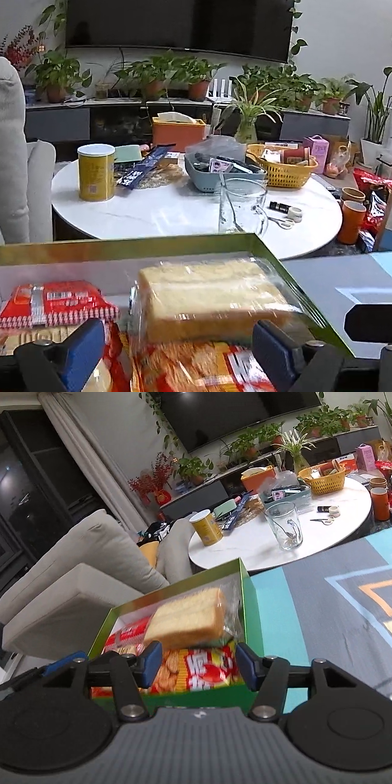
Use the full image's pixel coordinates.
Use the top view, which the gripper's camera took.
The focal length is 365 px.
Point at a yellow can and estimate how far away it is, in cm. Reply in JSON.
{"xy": [95, 178], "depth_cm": 77.4}
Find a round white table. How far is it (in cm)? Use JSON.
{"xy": [177, 217], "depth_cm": 75.1}
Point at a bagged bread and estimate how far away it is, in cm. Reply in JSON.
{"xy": [206, 302], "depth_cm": 25.3}
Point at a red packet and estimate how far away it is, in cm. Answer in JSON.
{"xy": [56, 302], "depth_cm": 26.4}
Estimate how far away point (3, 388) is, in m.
0.087
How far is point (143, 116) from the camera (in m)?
2.129
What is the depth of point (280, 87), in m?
2.300
